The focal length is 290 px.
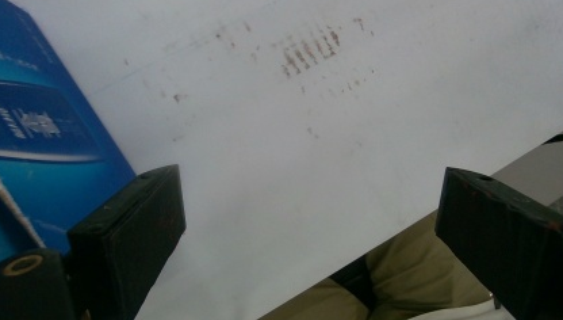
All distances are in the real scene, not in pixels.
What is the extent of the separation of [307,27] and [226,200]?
21.0 centimetres

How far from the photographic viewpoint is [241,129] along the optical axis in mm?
316

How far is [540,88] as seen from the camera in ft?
1.277

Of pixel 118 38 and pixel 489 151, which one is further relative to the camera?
pixel 489 151

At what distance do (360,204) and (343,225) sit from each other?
0.108ft

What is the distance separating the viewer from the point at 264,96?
321 mm

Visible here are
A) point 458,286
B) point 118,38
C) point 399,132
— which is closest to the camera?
point 118,38

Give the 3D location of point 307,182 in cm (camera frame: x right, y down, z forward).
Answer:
(3.0, 2.6, 33.6)

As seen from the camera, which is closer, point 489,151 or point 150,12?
point 150,12

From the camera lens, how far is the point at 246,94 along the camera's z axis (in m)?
0.316

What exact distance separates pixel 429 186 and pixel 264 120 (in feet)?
0.712

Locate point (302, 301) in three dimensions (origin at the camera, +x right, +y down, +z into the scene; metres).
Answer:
(0.032, 0.215, 0.445)

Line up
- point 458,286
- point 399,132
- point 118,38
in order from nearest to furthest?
point 118,38 < point 399,132 < point 458,286

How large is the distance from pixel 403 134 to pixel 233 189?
214mm

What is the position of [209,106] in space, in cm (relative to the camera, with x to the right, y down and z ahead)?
(-7.6, -5.6, 30.8)

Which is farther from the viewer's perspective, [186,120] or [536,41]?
[536,41]

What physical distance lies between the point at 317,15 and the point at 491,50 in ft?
0.779

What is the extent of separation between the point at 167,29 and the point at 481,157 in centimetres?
39.9

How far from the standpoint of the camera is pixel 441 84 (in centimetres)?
36.3

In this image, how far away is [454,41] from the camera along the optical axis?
0.367 metres

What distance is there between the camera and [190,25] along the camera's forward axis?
30.3cm

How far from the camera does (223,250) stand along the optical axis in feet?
1.058

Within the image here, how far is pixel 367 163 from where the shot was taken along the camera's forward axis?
1.148 ft
